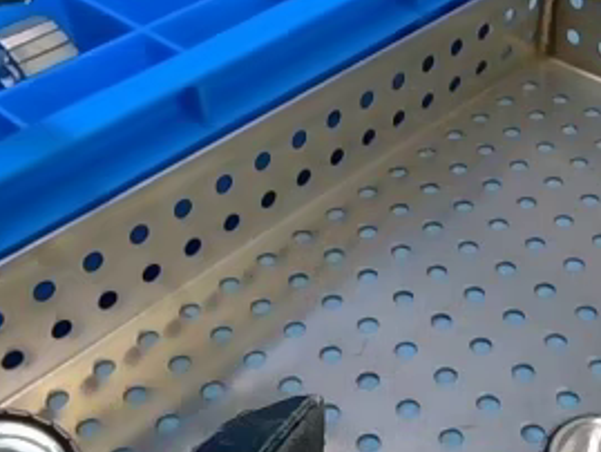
1. Estimate how far from the lens pixel <251, 242> is. I need it in centimetres. Roughly is fine.
29 centimeters
2. I'd like the distance from the camera to pixel <293, 339>. I need it in centimetres. Roughly is fine.
26 centimeters
3. Tell me the distance from the camera to pixel <222, 399>. I need it in centimetres. Roughly is fine.
24 centimeters
4. Do you think pixel <463, 439> or pixel <501, 294> is closer to the camera?
pixel <463, 439>
